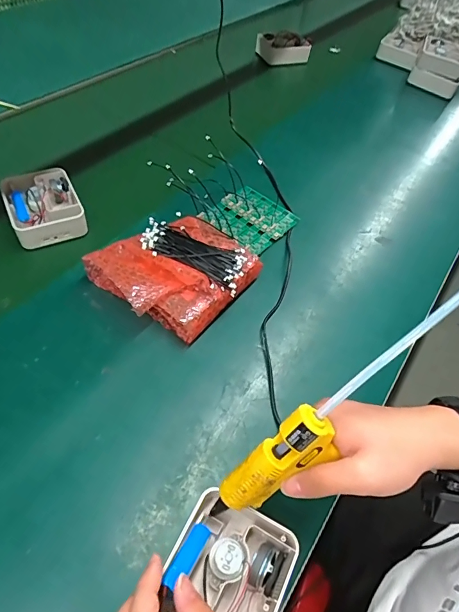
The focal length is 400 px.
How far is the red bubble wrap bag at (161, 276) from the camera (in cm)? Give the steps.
Endpoints: (83, 256), (197, 338)
Physical size ≈ 19.5 cm
Size in the image = √((197 − 83)² + (338 − 256)²) = 140 px
Depth = focal length × physical size ÷ size in the image = 400 × 19.5 ÷ 140 = 55.7 cm
